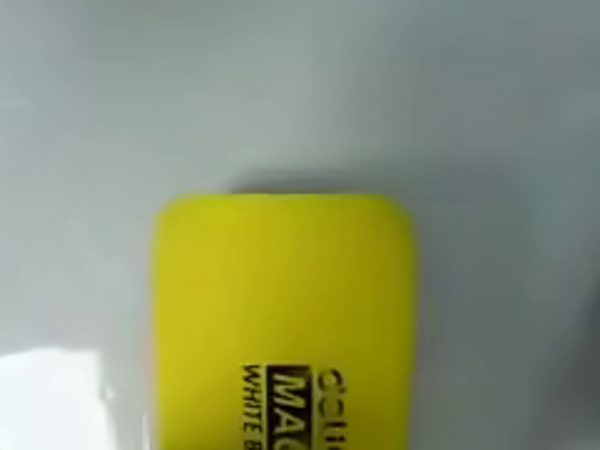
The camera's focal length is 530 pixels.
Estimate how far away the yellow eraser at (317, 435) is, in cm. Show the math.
True span ≈ 4.5 cm
Edge pixels: (158, 435), (407, 435)
Span in pixels = 407 - 158 = 249 px
Depth = focal length · true span / span in pixels = 530 · 4.5 / 249 = 9.6 cm
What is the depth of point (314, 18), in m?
0.125
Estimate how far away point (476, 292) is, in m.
0.125
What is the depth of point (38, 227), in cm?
12.2
